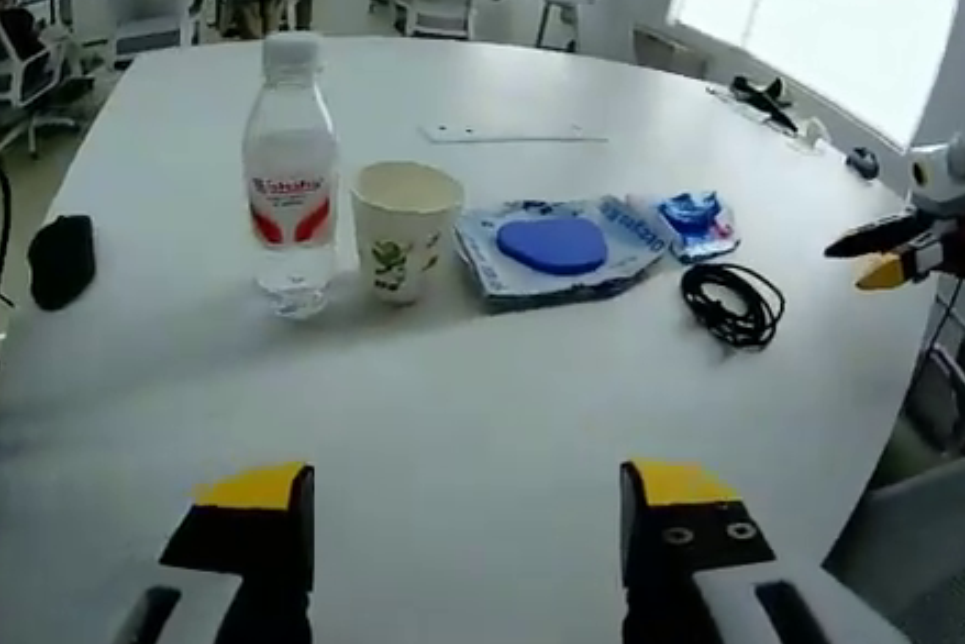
What's your best estimate of how long the paper cup is?
1: 4 cm
2: 6 cm
3: 15 cm
4: 9 cm
4
Camera distance of the paper cup?
1: 14 cm
2: 28 cm
2
narrower than 4 cm, the paper cup?
1: No
2: Yes
1
